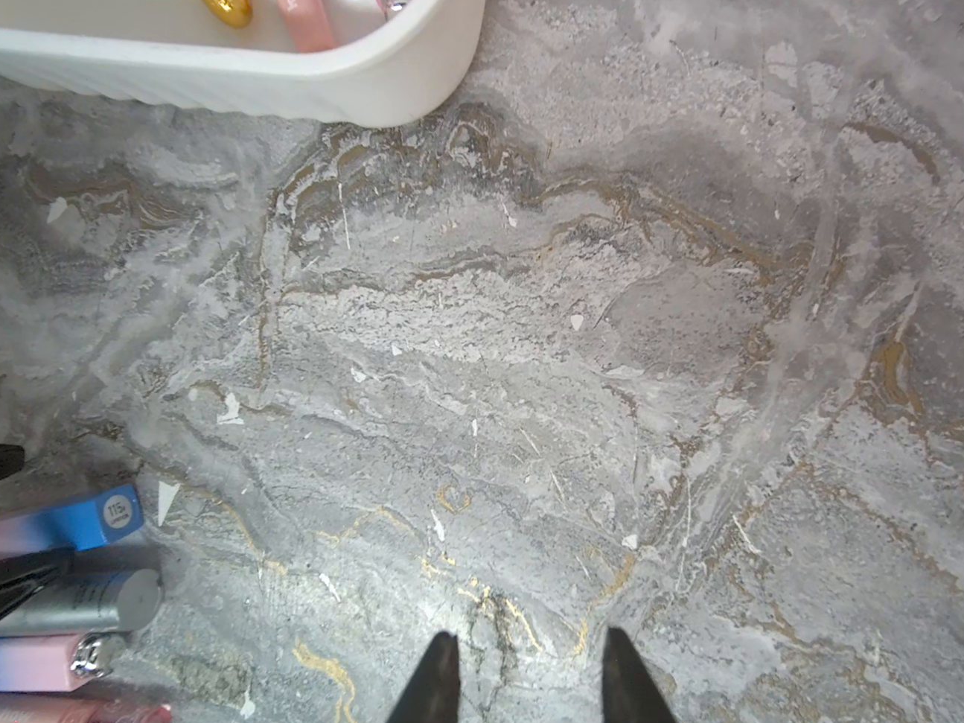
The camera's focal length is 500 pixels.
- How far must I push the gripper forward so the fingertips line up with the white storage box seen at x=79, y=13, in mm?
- 202 mm
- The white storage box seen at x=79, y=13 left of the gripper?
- yes
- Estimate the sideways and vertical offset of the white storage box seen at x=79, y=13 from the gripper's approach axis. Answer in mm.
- 205 mm to the left and 123 mm up
